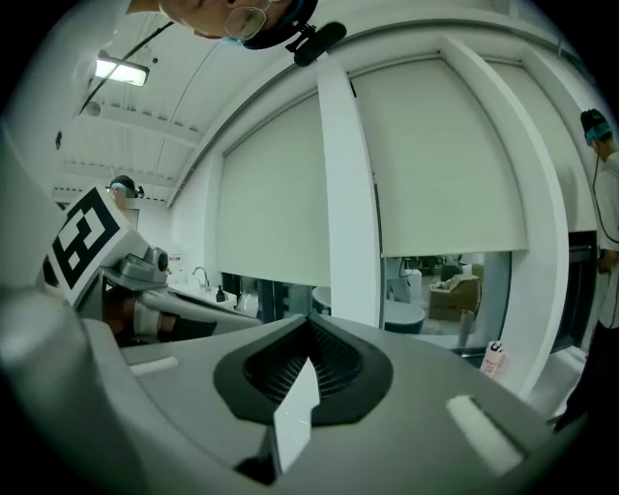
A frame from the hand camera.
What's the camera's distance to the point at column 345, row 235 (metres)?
0.623 metres

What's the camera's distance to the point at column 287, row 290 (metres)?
1.581 metres

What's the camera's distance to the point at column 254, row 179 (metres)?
1.190 metres

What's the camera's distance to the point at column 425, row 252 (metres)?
0.565 metres

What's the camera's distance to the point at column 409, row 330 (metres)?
1.020 metres

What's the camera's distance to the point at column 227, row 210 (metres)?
1.439 metres

